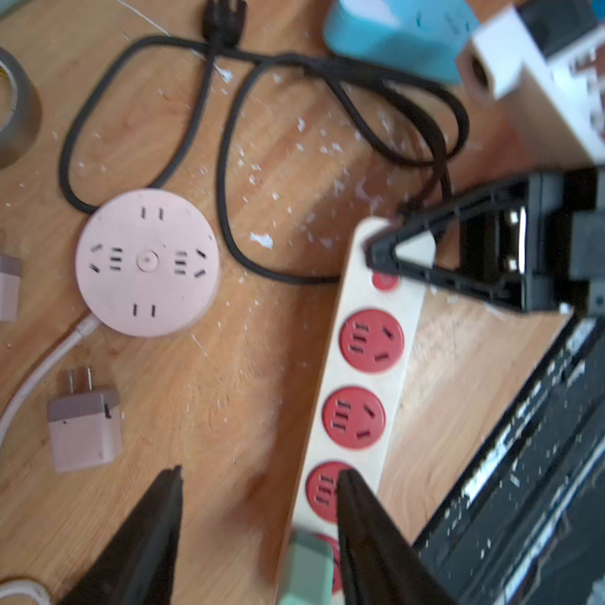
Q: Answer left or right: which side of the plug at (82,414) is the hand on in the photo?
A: right
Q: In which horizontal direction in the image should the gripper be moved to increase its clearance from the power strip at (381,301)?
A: left
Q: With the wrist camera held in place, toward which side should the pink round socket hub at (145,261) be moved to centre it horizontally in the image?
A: right
